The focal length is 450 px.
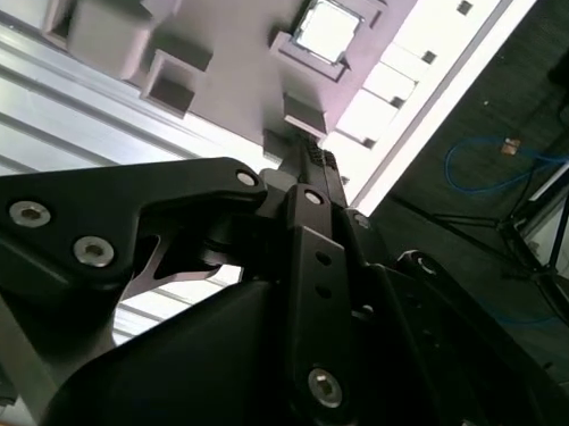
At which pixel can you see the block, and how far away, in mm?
(327, 30), 299 mm

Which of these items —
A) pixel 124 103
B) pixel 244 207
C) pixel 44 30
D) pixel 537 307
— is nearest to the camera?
pixel 244 207

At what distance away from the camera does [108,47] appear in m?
0.18

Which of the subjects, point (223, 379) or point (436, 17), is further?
point (436, 17)

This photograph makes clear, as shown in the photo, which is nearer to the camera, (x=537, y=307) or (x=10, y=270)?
(x=10, y=270)

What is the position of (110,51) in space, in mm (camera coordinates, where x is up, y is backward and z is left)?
(67, -182, 72)

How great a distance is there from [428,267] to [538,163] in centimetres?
146.1

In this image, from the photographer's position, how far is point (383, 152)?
0.38 m

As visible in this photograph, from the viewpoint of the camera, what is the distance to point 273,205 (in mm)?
122

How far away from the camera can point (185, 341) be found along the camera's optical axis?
0.07 meters

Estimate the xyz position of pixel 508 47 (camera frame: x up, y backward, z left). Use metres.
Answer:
(0.439, -1.174, -0.592)

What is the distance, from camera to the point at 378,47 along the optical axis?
31.9cm

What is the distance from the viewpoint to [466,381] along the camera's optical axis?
0.260 ft

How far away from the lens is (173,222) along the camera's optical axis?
0.331ft

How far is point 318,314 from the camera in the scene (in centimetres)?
8.0

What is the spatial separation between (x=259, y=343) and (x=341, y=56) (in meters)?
0.27

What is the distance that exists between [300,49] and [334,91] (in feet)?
0.15

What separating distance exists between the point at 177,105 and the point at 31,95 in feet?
0.43
